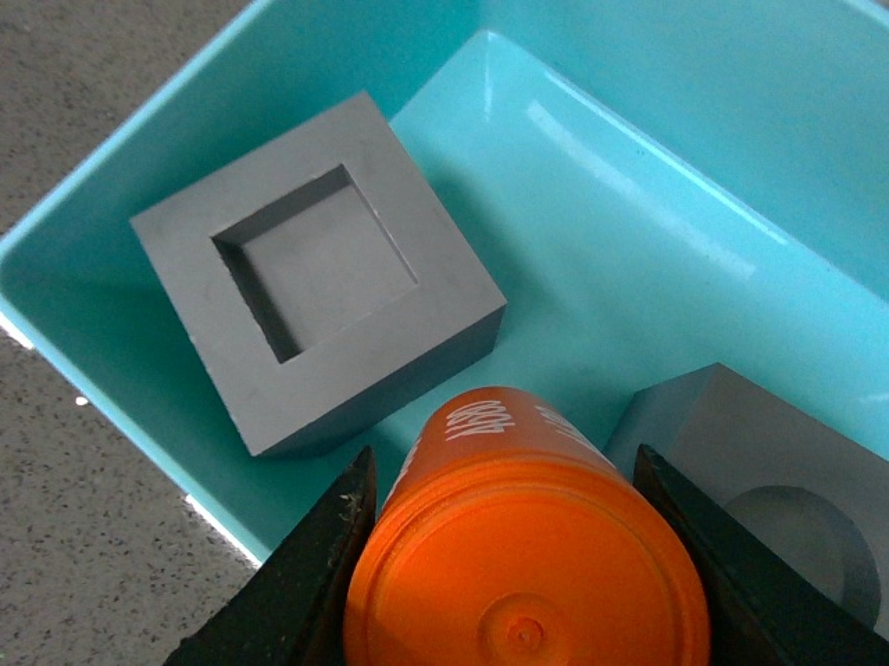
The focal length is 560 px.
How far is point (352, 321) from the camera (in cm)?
18.4
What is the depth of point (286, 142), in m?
0.188
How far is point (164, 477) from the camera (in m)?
0.247
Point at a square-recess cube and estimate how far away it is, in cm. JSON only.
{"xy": [331, 294], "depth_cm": 18.7}
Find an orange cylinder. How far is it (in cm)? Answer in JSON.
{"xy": [514, 554], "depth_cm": 6.9}
